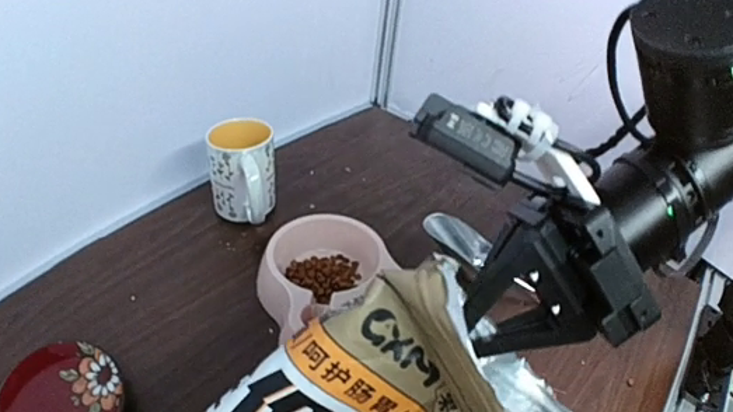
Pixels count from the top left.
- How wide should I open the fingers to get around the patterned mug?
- 0.086m.
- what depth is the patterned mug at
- 0.551m.
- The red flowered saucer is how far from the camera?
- 0.397m.
